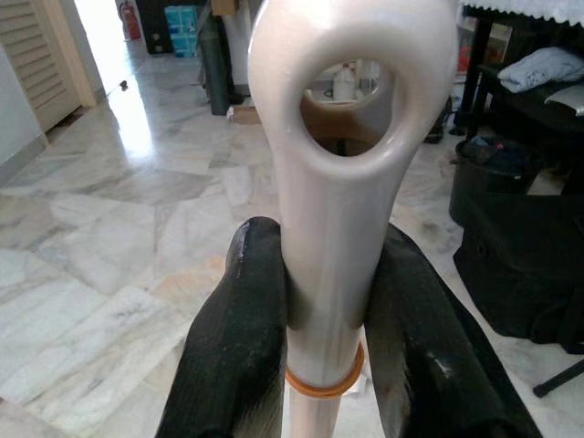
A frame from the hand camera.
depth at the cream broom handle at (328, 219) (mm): 65
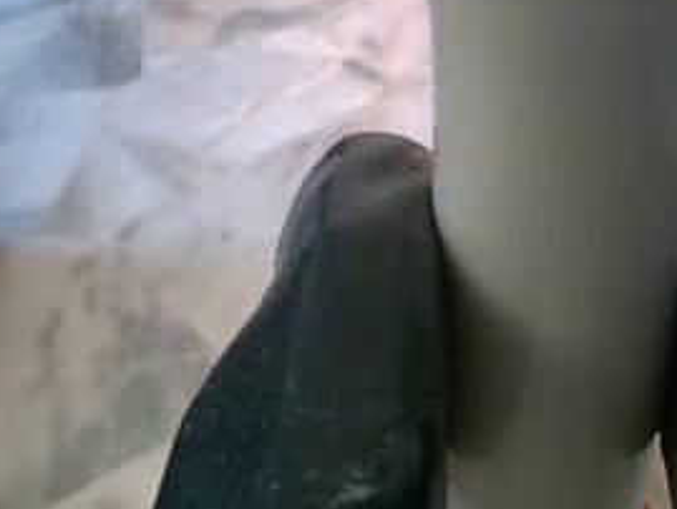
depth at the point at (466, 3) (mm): 64
